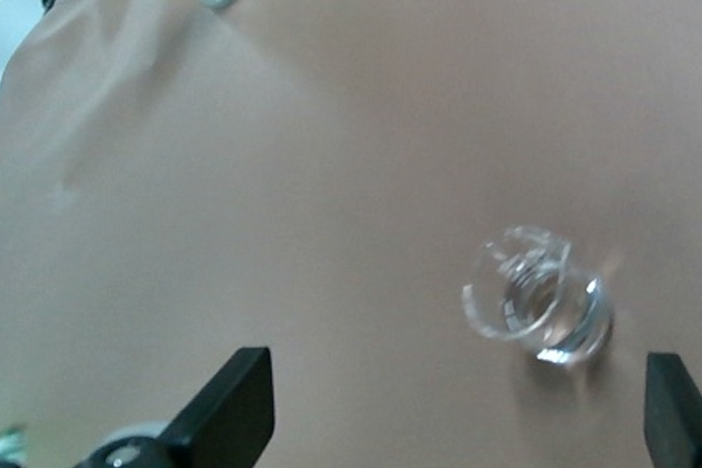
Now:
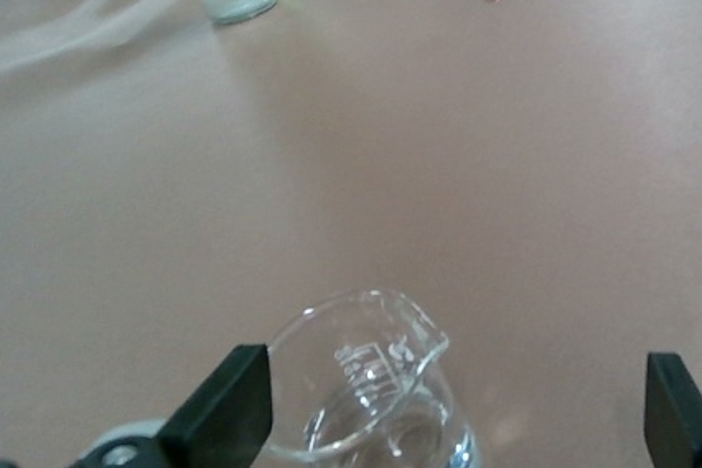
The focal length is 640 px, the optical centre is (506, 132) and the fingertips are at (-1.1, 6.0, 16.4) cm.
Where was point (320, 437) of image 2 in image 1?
[517, 318]
